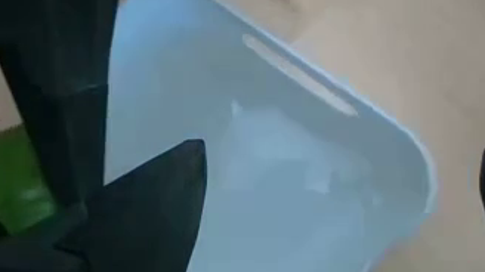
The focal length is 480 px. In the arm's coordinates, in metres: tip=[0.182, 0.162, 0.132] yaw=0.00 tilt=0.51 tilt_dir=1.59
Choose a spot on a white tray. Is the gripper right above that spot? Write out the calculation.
White tray: at (271, 179)
Spot straight below the gripper: (327, 154)
Gap right in the image ~ -0.030 m
Gap up in the image ~ -0.014 m
Image right, in the arm's axes = (cos(yaw), sin(yaw)) = (cos(0.00), sin(0.00)) = (1.000, 0.000)
Image up, in the arm's axes = (-sin(yaw), cos(yaw)) = (0.000, 1.000)
Move = gap right * image right + gap up * image up = -0.030 * (1.000, 0.000) + (-0.014) * (0.000, 1.000) = (-0.030, -0.014) m
Target = tip + move = (0.182, 0.162) + (-0.030, -0.014) = (0.152, 0.148) m
Length of the move = sqrt((-0.030)**2 + (-0.014)**2) = 0.033 m
Lined up (within 0.02 m)? 0.033 >= 0.02, so no
